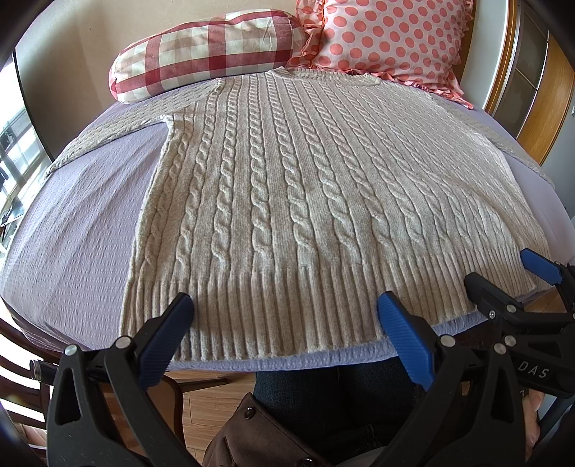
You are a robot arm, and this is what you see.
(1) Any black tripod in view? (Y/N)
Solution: N
